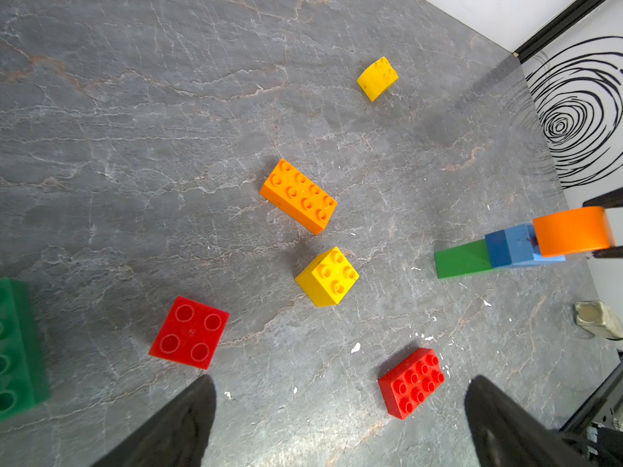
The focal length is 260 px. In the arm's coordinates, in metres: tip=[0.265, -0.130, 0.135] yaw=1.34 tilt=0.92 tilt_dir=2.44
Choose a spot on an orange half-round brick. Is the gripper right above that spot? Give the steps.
Orange half-round brick: pixel (575, 230)
Going straight down, the gripper lands at: (257, 355)
Gap right in the image ≈ 0.201 m
Gap up in the image ≈ 0.085 m
Image right, in the arm's axes = (cos(yaw), sin(yaw)) = (cos(1.34), sin(1.34)) = (0.229, 0.973)
Image up, in the arm's axes = (-sin(yaw), cos(yaw)) = (-0.973, 0.229)
Move = gap right × image right + gap up × image up = 0.201 × (0.229, 0.973) + 0.085 × (-0.973, 0.229) = (-0.037, 0.215) m
Target = tip + move = (0.265, -0.130) + (-0.037, 0.215) = (0.228, 0.085) m
Distance to move = √((-0.037)² + 0.215²) = 0.218 m
Lined up (within 0.02 m)? 0.218 ≥ 0.02, so no
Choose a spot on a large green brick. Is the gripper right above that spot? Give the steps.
Large green brick: pixel (463, 260)
Going straight down, the gripper lands at: (257, 355)
Gap right in the image ≈ 0.207 m
Gap up in the image ≈ 0.085 m
Image right, in the arm's axes = (cos(yaw), sin(yaw)) = (cos(1.34), sin(1.34)) = (0.229, 0.973)
Image up, in the arm's axes = (-sin(yaw), cos(yaw)) = (-0.973, 0.229)
Move = gap right × image right + gap up × image up = 0.207 × (0.229, 0.973) + 0.085 × (-0.973, 0.229) = (-0.035, 0.221) m
Target = tip + move = (0.265, -0.130) + (-0.035, 0.221) = (0.230, 0.091) m
Distance to move = √((-0.035)² + 0.221²) = 0.224 m
Lined up (within 0.02 m)? 0.224 ≥ 0.02, so no
